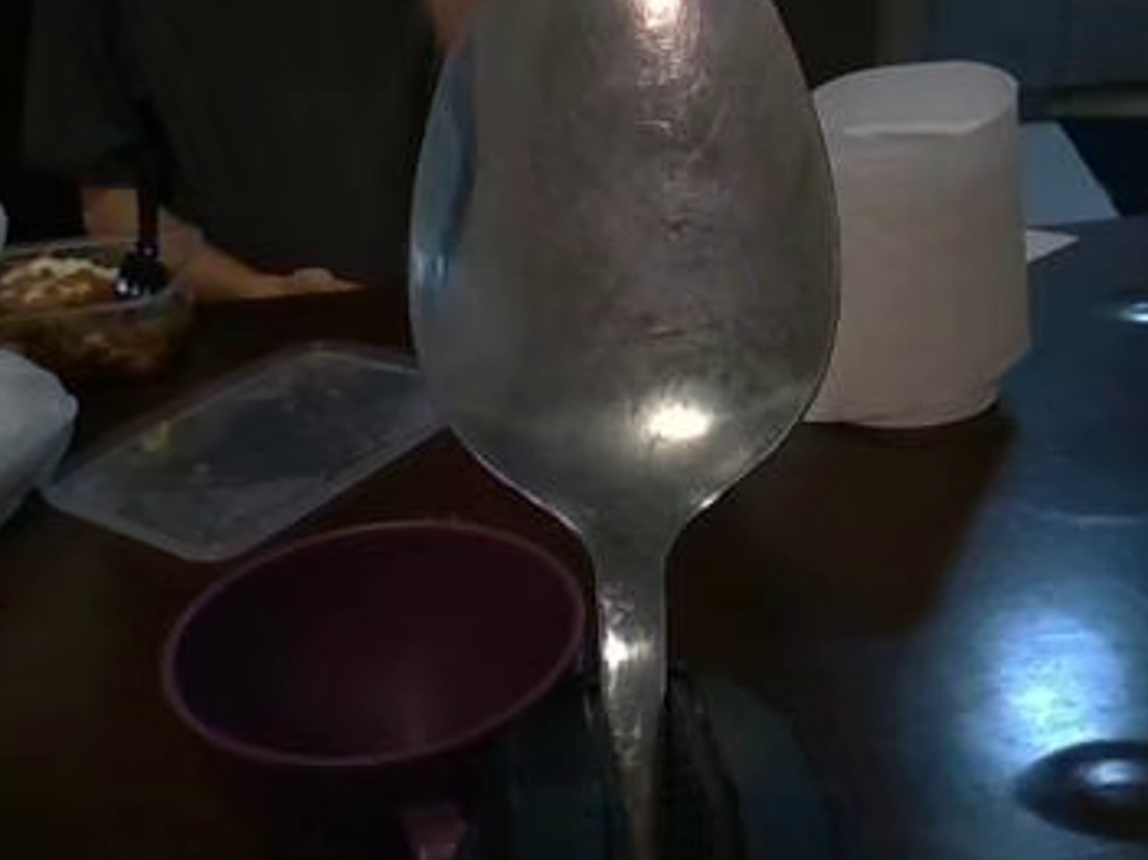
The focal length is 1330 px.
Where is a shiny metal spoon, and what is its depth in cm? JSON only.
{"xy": [626, 292], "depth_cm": 12.0}
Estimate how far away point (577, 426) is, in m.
0.122
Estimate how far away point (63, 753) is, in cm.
36.8
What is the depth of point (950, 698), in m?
0.346
